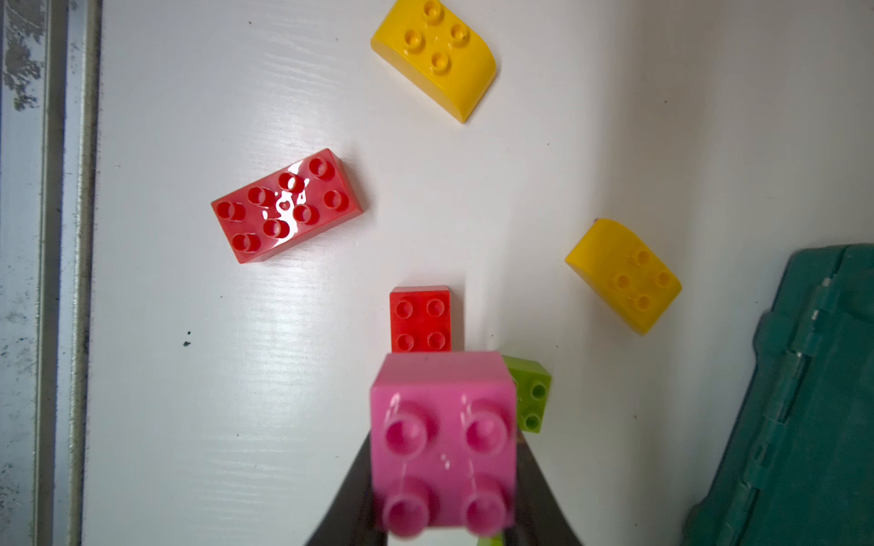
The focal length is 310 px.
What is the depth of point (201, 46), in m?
0.16
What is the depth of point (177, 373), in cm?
17.0
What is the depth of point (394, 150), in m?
0.17
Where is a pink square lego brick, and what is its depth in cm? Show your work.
Location: (441, 396)
Opposite edges: (371, 444), (515, 443)
Apparent span = √((515 − 371)² + (444 − 443)²) = 144 px
Physical span ≈ 3.2 cm
Distance from the camera = focal length × physical span ÷ apparent span = 310 × 3.2 ÷ 144 = 6.9 cm
